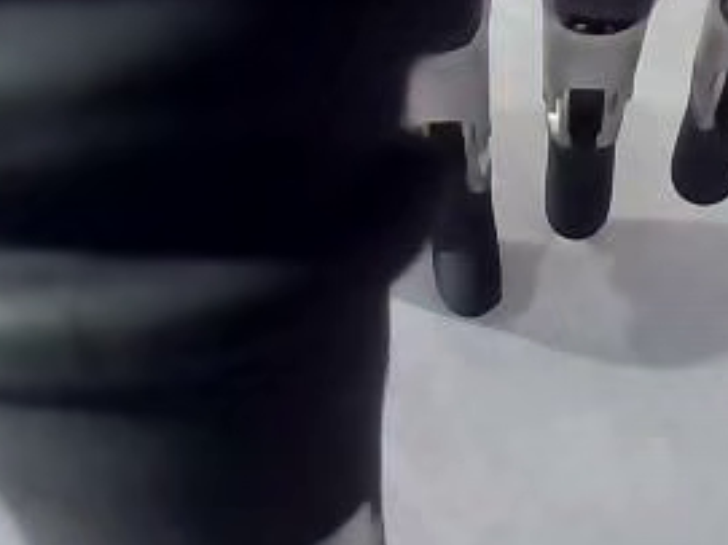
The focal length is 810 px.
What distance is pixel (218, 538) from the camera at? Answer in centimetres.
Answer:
5.9cm.
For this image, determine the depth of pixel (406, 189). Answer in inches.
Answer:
2.3in.
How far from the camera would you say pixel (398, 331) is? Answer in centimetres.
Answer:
17.5cm.
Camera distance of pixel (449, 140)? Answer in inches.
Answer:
5.9in.
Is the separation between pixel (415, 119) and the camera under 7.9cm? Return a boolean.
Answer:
False
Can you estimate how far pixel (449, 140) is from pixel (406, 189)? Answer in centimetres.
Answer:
9.3cm.
